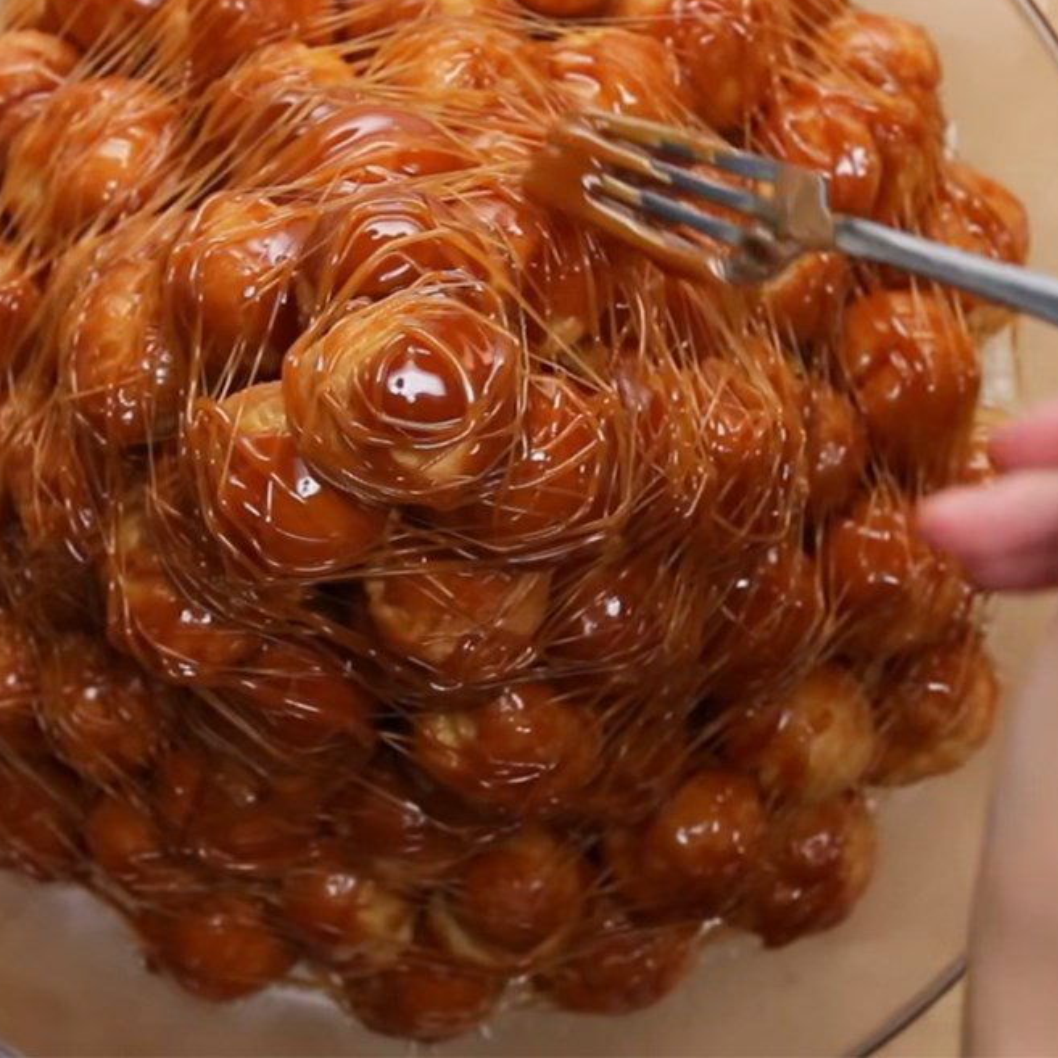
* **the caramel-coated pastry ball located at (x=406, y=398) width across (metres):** 0.043
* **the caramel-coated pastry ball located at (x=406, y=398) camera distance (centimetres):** 50.4
